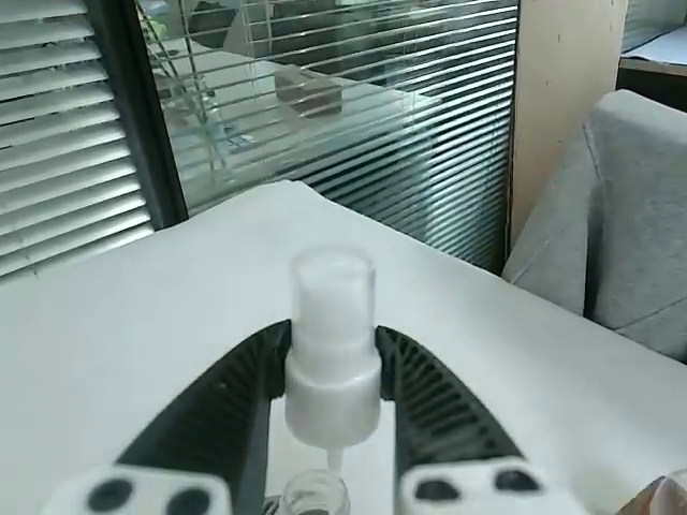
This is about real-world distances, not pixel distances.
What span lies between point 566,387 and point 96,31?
23.43 inches

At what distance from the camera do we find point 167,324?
0.489 m

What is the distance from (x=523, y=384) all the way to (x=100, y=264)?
0.488 m

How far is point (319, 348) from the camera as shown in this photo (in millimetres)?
117

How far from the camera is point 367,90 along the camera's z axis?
856 mm

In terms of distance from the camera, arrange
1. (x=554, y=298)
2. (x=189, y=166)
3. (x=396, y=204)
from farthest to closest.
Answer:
1. (x=396, y=204)
2. (x=189, y=166)
3. (x=554, y=298)

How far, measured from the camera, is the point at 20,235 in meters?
0.561

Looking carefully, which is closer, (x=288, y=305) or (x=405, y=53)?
(x=288, y=305)

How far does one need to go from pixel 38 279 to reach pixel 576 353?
1.908 feet

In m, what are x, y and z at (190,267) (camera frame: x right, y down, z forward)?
(-0.191, 0.012, 0.571)

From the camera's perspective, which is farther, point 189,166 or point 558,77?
point 558,77

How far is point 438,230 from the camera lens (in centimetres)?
118.2

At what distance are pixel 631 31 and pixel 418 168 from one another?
2.896ft

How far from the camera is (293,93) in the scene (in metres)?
0.765

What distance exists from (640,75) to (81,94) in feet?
5.073

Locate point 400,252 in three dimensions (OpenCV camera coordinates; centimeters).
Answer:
(5.7, -0.6, 57.4)

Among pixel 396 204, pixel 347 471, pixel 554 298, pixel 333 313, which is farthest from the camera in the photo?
pixel 396 204

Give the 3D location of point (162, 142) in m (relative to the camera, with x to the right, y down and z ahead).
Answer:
(-0.242, -0.147, 0.619)

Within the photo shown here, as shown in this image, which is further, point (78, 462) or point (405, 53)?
point (405, 53)

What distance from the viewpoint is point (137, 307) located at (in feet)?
1.681

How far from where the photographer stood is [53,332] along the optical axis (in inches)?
19.17

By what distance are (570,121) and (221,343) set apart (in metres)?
1.142

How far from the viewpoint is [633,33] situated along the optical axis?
55.57 inches
